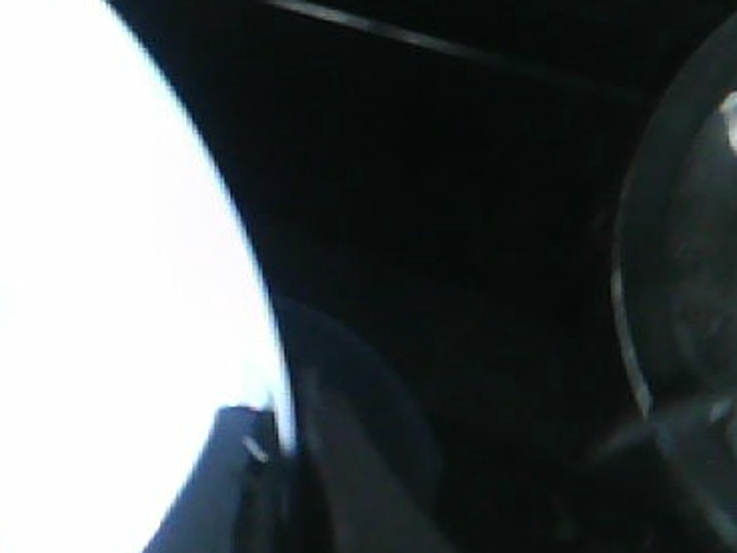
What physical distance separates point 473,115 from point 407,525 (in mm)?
208

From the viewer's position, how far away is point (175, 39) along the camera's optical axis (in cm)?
29.8

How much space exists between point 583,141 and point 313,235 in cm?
7.9

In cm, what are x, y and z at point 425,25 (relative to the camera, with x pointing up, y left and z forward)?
(7.4, -1.7, 29.0)

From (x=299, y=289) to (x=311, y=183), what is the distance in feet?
0.10

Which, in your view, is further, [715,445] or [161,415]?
[715,445]

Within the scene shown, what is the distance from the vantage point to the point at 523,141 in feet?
0.92

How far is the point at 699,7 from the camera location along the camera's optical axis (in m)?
0.28

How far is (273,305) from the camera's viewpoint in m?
0.28

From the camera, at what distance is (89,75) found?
12.6 centimetres

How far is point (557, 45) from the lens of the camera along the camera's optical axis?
28.5cm

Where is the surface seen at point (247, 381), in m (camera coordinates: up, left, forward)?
(-0.013, 0.015, 0.122)

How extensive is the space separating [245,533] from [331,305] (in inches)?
7.39

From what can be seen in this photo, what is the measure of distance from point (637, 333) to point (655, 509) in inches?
1.65

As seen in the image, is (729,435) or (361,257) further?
(361,257)

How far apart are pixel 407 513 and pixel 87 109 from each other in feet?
0.23

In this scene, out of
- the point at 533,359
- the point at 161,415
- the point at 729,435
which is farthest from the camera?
the point at 533,359

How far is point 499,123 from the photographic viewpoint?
0.28 meters

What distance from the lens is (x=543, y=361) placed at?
0.863 ft

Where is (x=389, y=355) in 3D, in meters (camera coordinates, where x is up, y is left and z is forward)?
(-0.021, -0.005, 0.268)

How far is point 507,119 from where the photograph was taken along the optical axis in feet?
0.92

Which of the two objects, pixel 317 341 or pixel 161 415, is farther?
pixel 317 341

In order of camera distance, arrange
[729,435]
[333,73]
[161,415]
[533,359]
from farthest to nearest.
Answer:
[333,73]
[533,359]
[729,435]
[161,415]
